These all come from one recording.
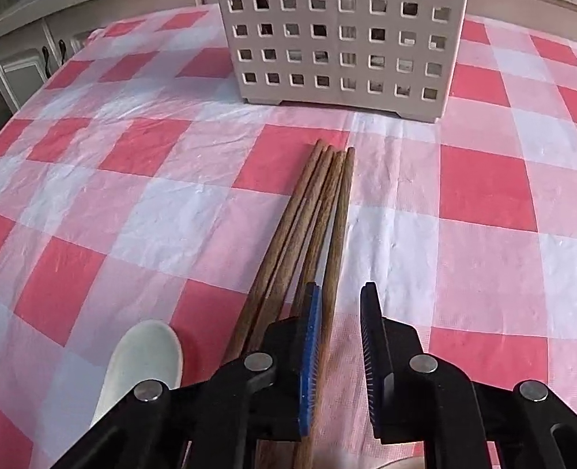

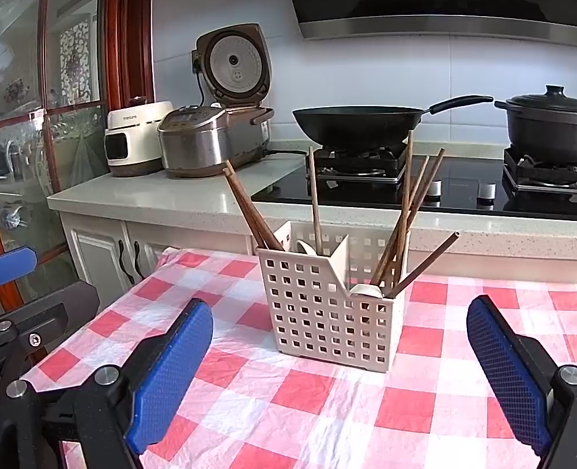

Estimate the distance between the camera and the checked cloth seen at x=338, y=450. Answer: roughly 29.0 centimetres
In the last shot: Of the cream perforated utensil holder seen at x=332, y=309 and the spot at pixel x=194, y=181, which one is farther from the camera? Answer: the spot at pixel x=194, y=181
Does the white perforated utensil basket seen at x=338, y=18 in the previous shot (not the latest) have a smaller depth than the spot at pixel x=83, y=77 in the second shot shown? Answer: yes
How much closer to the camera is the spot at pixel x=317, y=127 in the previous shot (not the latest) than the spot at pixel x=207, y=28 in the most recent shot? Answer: 94.2 centimetres
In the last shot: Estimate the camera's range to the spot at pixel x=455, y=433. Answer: roughly 28.0 centimetres
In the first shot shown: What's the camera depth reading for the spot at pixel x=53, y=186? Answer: roughly 22.8 centimetres
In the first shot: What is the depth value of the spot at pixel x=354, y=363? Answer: roughly 13.5 centimetres
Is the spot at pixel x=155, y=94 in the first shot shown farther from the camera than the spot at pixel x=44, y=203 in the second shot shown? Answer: no
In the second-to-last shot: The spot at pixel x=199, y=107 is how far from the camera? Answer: roughly 25.2 centimetres
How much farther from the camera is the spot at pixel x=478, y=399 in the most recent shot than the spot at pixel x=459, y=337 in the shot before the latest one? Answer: 17.8 centimetres
